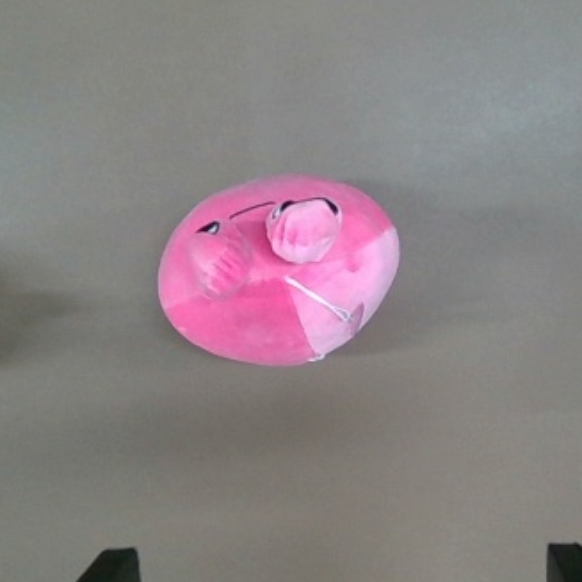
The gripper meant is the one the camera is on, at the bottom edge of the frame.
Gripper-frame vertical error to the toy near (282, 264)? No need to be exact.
0.05 m up.
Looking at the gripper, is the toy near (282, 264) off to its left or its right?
Left.
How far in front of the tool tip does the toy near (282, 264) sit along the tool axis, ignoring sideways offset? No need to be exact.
0.32 m.
